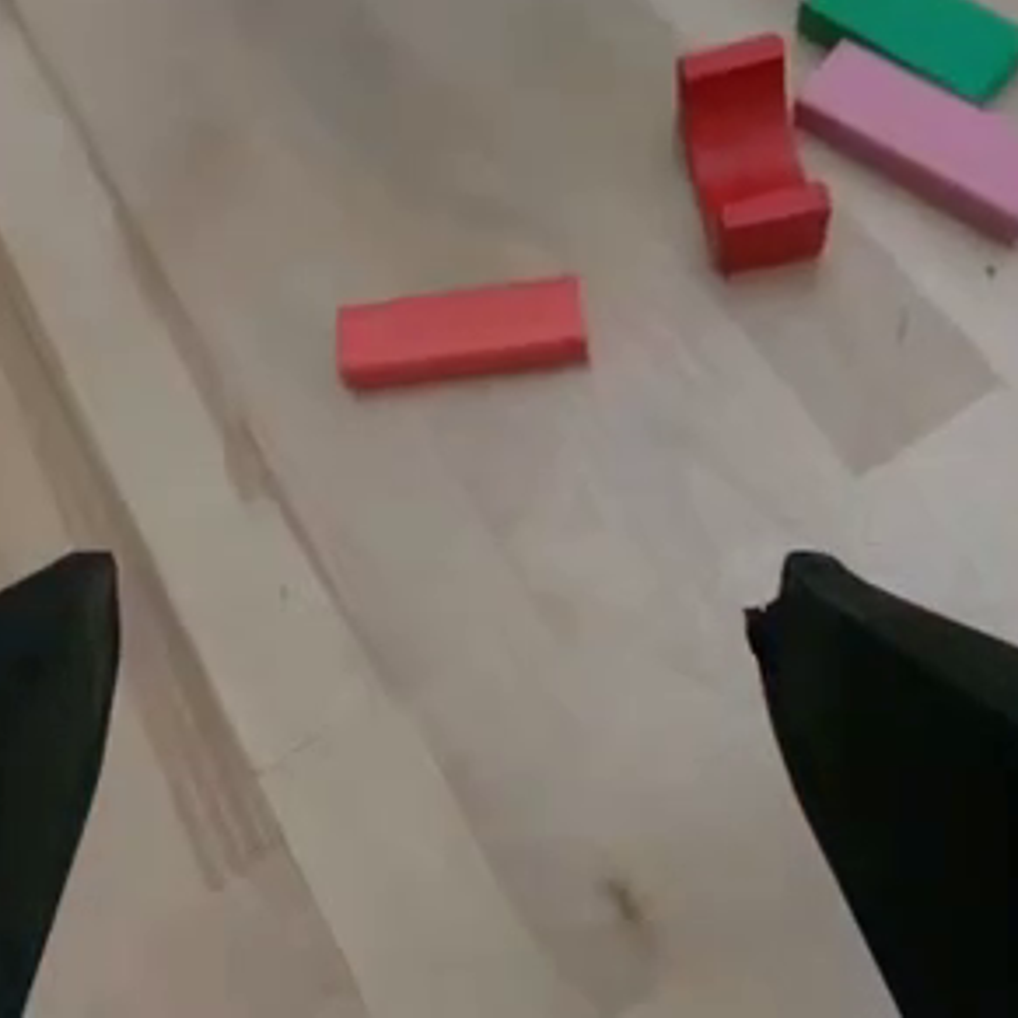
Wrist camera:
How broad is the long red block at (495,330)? ~0.027m.
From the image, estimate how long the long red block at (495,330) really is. ~0.076m.
